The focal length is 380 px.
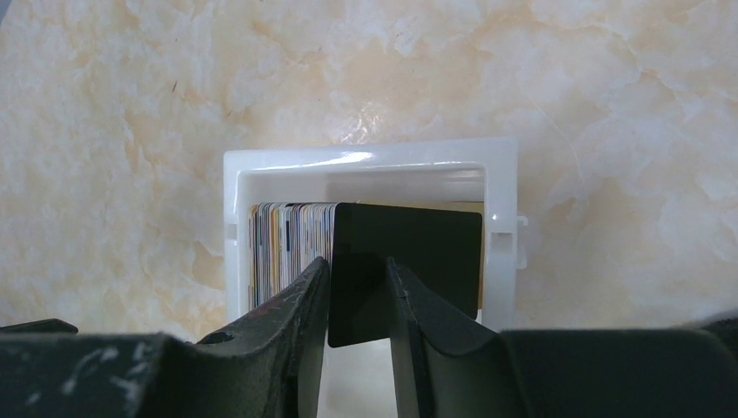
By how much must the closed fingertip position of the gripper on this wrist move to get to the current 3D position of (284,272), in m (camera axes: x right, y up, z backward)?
(-0.031, -0.005, -0.007)

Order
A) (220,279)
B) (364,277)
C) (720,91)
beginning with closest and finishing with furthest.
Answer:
(364,277) < (720,91) < (220,279)

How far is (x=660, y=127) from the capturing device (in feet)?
0.562

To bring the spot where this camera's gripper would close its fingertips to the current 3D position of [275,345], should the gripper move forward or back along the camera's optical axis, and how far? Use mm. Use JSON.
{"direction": "back", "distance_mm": 83}

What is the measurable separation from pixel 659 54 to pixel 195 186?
0.284 meters

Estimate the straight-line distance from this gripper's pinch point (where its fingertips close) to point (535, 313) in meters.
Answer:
0.105

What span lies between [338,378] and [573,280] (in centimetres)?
14.9

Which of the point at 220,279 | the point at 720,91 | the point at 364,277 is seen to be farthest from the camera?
the point at 220,279

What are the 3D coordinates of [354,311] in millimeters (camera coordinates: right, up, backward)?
(-5, -37, -140)

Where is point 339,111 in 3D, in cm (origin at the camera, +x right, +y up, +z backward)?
(-1.8, 6.1, -22.9)

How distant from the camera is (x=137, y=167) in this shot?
0.293 m

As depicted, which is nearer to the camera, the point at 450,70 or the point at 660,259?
the point at 660,259

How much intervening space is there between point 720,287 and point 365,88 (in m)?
0.199

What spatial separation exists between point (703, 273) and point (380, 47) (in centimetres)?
19.6

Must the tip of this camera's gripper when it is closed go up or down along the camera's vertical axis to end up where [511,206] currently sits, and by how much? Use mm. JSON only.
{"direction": "up", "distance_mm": 22}

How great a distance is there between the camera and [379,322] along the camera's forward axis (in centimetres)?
14.6

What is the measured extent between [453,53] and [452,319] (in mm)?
163

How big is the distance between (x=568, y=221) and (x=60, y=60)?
41.3 cm

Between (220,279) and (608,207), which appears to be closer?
(608,207)

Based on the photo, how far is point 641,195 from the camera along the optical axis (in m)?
0.175

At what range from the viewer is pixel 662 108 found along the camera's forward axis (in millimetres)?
171

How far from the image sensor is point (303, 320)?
0.092 meters

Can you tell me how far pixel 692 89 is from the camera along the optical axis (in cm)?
16.7

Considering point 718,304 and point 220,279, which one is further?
point 220,279

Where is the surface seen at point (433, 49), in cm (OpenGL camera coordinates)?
(3.6, 9.0, -20.7)

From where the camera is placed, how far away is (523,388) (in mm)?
35

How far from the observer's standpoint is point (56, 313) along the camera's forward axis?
0.335m
